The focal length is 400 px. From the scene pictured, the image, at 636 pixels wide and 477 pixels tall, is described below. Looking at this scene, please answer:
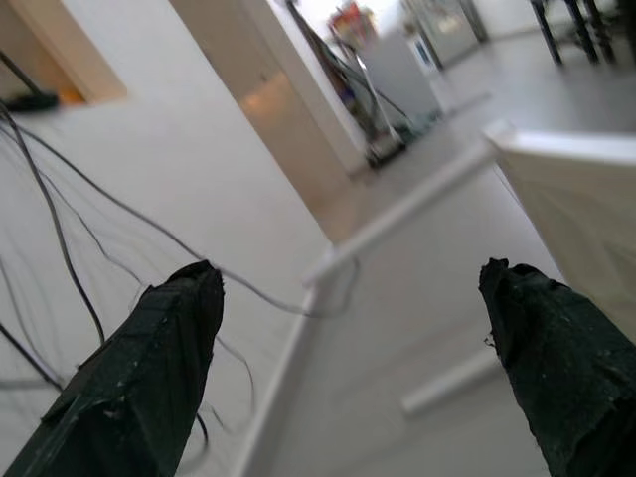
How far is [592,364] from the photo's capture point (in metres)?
0.07

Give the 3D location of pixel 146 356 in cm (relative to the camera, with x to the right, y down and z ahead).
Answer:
(-2.9, 2.0, 6.9)

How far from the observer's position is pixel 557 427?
7.3 centimetres

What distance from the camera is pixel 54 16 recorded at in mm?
925

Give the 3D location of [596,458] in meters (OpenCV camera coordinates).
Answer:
(0.042, 0.033, 0.061)

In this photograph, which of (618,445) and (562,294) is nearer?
(618,445)

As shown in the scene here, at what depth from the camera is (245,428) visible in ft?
2.86

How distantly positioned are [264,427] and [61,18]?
1041 mm

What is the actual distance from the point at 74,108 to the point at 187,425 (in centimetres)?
94.4

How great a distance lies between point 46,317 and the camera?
1.992ft

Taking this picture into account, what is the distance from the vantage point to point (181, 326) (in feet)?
0.25

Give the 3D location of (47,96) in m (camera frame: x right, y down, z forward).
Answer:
(-0.507, -0.267, 0.764)

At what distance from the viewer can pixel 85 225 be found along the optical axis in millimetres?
733

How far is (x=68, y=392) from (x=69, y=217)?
756 mm

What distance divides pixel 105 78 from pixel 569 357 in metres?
1.11

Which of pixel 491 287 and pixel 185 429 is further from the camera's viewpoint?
pixel 491 287

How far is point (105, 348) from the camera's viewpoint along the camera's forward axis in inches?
3.08

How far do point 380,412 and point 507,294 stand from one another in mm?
821

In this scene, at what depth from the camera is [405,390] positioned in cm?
84.5

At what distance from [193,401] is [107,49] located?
1.16 metres

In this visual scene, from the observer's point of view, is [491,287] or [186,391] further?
[491,287]
